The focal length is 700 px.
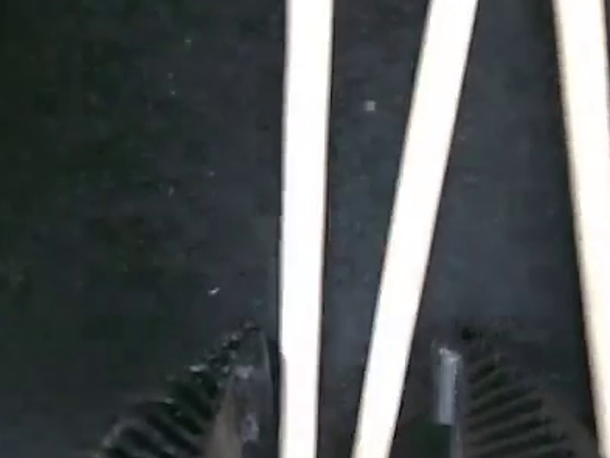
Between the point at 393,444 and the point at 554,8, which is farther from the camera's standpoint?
the point at 393,444

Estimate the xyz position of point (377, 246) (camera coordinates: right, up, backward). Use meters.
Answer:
(0.011, -0.003, -0.110)

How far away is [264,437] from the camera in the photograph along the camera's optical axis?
0.406 ft

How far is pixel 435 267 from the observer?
4.40 inches

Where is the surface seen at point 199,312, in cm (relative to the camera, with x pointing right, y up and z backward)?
(-1.7, -1.4, -11.5)

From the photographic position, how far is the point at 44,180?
108mm

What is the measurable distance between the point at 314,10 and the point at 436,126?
0.078 feet

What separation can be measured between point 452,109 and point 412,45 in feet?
0.035

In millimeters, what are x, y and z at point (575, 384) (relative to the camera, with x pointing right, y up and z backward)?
(46, -27, -119)

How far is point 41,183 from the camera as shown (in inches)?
4.24

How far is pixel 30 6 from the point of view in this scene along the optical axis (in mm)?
99

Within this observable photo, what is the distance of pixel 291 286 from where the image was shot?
0.364 feet

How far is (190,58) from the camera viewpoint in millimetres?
101

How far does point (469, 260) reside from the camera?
0.111 metres

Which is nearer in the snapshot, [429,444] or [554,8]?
[554,8]

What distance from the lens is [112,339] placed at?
0.117 meters

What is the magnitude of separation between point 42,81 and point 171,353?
0.047 m

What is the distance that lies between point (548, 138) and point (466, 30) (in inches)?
0.81

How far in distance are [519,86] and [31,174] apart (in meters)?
0.073
